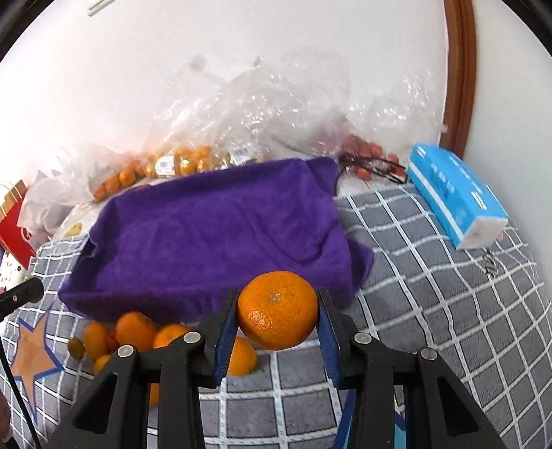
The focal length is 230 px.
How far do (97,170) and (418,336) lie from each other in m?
0.564

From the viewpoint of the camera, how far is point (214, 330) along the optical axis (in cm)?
7.8

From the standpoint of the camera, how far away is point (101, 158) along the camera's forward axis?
1.140 feet

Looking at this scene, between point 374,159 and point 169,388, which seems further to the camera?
point 374,159

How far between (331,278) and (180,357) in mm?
137

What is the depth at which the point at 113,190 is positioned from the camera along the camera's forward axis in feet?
1.322

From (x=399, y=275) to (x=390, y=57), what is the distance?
1.462 feet

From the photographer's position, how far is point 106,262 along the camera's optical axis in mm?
246

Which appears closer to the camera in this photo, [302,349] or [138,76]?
[302,349]

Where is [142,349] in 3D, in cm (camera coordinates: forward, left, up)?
(14.4, 11.3, -10.2)

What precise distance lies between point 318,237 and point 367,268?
0.058 meters

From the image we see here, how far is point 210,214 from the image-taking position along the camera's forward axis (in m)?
0.296

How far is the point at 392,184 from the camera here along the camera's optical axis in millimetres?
310

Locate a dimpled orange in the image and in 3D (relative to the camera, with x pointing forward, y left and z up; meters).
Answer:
[277,310], at (0.094, -0.001, -0.037)

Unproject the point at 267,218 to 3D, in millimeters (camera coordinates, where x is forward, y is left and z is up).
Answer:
(276, 10, 7)

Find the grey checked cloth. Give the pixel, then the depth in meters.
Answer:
(439,300), 0.161 meters

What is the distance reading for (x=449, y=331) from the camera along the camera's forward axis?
137 millimetres

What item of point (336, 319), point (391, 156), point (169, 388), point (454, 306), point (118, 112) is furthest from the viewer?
point (118, 112)

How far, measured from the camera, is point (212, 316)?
88 mm
